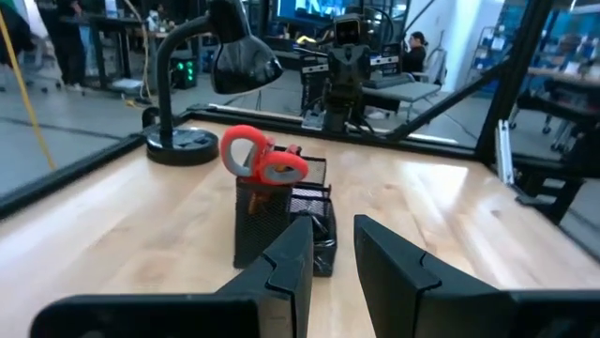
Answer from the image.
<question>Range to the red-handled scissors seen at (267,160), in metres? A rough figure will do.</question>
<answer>Depth: 0.24 metres.</answer>
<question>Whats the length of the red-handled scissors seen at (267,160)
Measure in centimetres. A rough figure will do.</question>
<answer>Around 7 centimetres, longest side.</answer>
